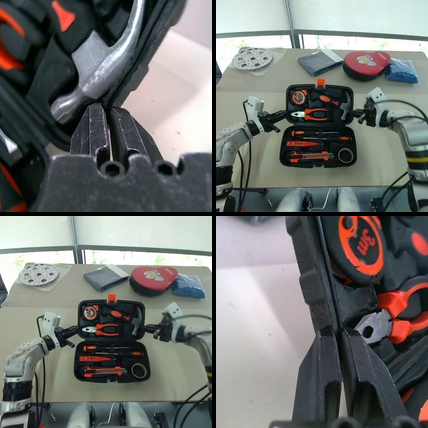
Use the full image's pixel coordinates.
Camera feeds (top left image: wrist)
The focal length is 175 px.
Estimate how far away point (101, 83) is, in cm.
10.1
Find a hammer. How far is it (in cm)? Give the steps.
Location: (100, 71)
Opposite edges: (52, 115), (143, 14)
Span in pixels = sqrt((143 - 52)^2 + (115 - 14)^2) = 136 px
Physical span: about 8.4 cm
Distance = focal length * physical span / span in pixels = 175 * 8.4 / 136 = 10.8 cm
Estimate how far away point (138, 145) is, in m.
0.065
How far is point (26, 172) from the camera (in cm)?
13.1
